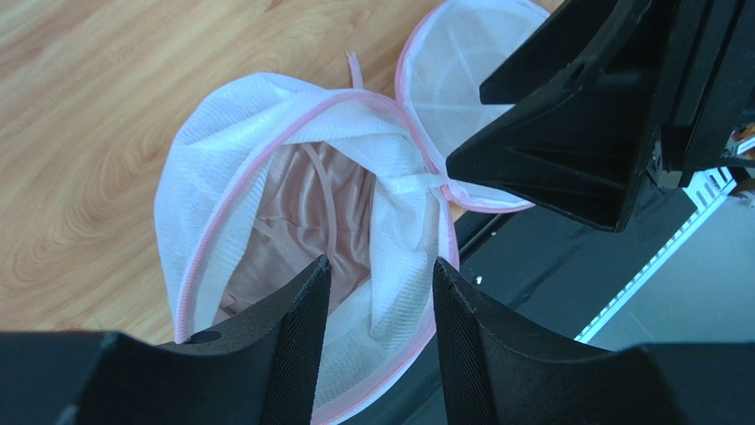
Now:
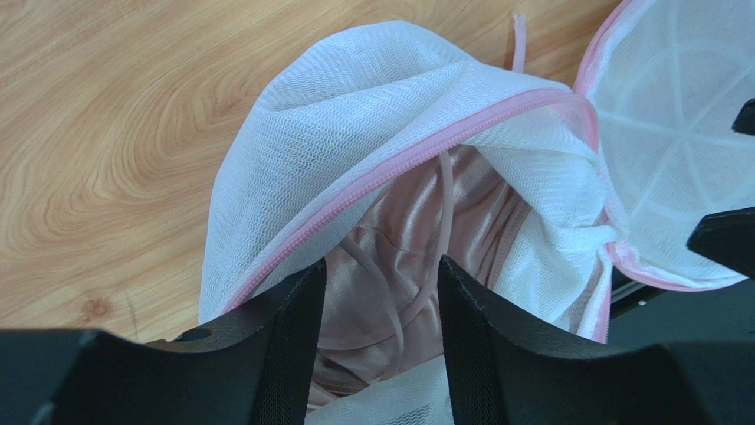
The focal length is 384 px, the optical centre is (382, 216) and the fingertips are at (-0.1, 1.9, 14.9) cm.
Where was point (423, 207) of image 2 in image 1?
[310, 194]
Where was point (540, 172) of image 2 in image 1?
[366, 147]
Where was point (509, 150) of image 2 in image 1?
[345, 139]
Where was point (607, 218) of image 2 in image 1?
[437, 170]
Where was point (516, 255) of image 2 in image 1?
[376, 207]
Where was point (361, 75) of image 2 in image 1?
[240, 112]
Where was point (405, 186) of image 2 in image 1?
[294, 182]
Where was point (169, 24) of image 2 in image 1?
[95, 102]
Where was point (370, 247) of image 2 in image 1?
[283, 232]
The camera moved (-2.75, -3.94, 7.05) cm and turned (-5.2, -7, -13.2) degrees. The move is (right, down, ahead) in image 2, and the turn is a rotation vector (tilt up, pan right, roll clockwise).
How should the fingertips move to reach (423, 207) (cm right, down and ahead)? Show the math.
Same point in image 1: (310, 194)
Lens distortion: small
Without the rotation = (310, 194) rotated by (5.2, 7, 13.2) degrees = (368, 149)
Parallax in y = 149 - 207 = -58 px
Pixels from centre = 149 - 216 = -67 px
Depth = (focal length × move down - pixels from centre × move ahead) / parallax = (384 × (-3.94) - (-67) × 7.05) / (-58) = (-1512.96 - (-472.35)) / (-58) = -1040.61 / (-58) = 17.9 cm
Right of the camera = (x - centre x) × depth / focal length = (423 - 382) × 17.9 / 384 = 1.9 cm
Down from the camera = (y - centre y) × depth / focal length = (207 - 216) × 17.9 / 384 = -0.4 cm
Offset = (right, down, depth) - fingertips = (1.9, -0.4, 17.9) - (-0.1, 1.9, 14.9) = (2.0, -2.3, 3.0) cm
Between the fingers? no
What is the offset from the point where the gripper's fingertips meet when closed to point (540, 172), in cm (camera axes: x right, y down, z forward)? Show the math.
Same point in image 1: (366, 147)
Lens distortion: small
Without the rotation = (366, 147) rotated by (5.2, 7, 13.2) degrees = (433, 114)
Parallax in x = 433 - 540 = -107 px
Pixels from centre = 433 - 382 = 51 px
Depth = (focal length × move right - pixels from centre × move ahead) / parallax = (384 × (-2.75) - 51 × 7.05) / (-107) = (-1056 - 359.55) / (-107) = -1415.55 / (-107) = 13.2 cm
Right of the camera = (x - centre x) × depth / focal length = (540 - 382) × 13.2 / 384 = 5.4 cm
Down from the camera = (y - centre y) × depth / focal length = (172 - 216) × 13.2 / 384 = -1.5 cm
Offset = (right, down, depth) - fingertips = (5.4, -1.5, 13.2) - (-0.1, 1.9, 14.9) = (5.5, -3.4, -1.7) cm
Between the fingers? no
